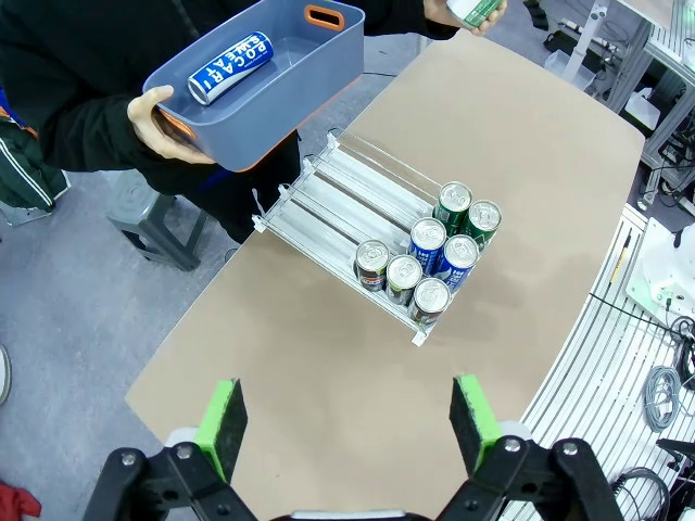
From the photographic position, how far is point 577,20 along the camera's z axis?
6.950ft

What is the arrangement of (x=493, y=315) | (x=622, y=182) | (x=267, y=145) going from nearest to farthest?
(x=267, y=145) → (x=493, y=315) → (x=622, y=182)

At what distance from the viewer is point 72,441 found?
55.77 inches

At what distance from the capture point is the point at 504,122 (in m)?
0.777

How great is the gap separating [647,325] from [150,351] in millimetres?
1829

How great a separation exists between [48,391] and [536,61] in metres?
3.345

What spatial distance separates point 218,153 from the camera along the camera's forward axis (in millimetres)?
440

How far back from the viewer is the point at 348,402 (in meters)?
0.623

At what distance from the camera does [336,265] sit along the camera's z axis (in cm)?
69.5

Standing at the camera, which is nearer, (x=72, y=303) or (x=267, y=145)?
(x=267, y=145)

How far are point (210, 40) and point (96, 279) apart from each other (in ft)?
5.563

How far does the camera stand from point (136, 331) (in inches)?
63.23

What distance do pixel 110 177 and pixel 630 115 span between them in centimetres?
284.1

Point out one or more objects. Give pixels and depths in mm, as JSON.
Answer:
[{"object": "dispenser", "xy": [326, 197], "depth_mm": 741}, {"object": "bin", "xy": [326, 60], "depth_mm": 442}]

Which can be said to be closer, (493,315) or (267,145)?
(267,145)

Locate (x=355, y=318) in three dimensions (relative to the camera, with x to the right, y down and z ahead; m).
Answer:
(0.012, 0.096, 0.669)

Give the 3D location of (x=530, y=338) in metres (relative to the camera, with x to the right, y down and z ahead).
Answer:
(0.321, 0.133, 0.631)

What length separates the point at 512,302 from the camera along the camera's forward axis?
655mm
